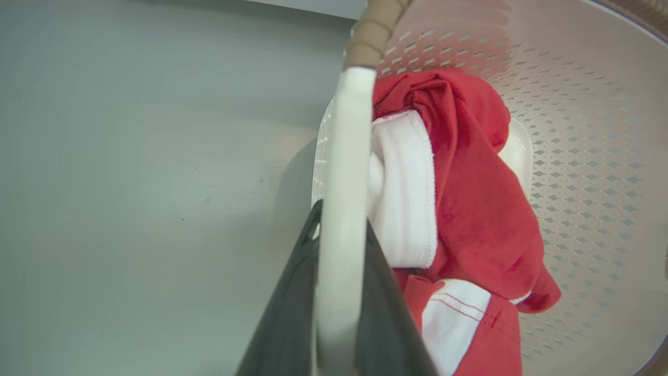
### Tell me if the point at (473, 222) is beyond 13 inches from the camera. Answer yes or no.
no

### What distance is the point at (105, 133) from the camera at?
7.9 inches

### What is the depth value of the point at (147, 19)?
8.1 inches

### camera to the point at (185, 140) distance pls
8.5 inches

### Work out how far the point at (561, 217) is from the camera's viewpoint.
9.5 inches

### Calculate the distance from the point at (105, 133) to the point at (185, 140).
2.4 inches

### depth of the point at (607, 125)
8.1 inches

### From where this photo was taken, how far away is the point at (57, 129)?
7.6 inches

